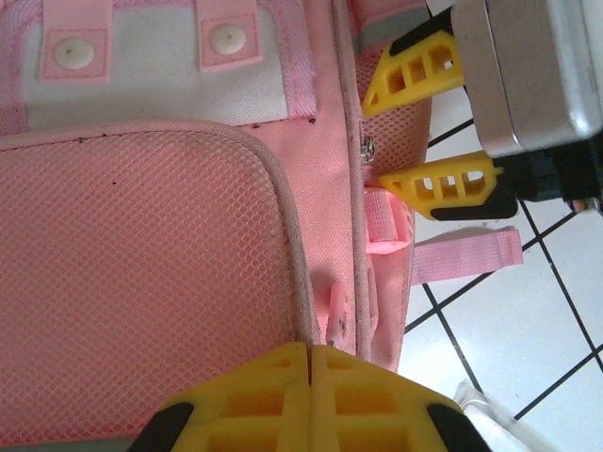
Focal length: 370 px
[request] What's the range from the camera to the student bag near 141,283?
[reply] 10.2 cm.
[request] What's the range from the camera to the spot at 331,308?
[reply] 13.0 cm.
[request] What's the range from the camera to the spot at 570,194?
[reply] 14.5 cm.
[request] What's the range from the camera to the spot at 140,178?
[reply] 10.8 cm.
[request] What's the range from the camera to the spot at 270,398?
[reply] 7.2 cm.
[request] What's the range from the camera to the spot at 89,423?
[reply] 9.7 cm.
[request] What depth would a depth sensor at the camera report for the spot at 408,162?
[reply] 18.9 cm.
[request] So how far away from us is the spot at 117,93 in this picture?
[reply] 13.4 cm.
